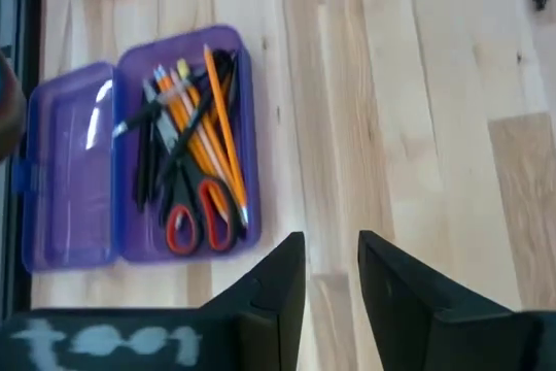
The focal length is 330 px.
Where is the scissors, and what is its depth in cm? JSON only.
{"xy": [188, 183], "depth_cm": 31.1}
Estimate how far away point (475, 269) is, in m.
0.265
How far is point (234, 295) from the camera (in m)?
0.065
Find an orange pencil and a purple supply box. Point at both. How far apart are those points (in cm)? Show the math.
Orange pencil: pixel (217, 94), depth ≈ 31.1 cm
Purple supply box: pixel (85, 226), depth ≈ 36.0 cm
Gap across the image ≈ 20.3 cm
Depth gap = 36.0 − 31.1 = 4.9 cm
Distance = √(gap across the image² + depth gap²) = √(20.3² + 4.9²) = 20.9 cm
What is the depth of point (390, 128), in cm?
29.7
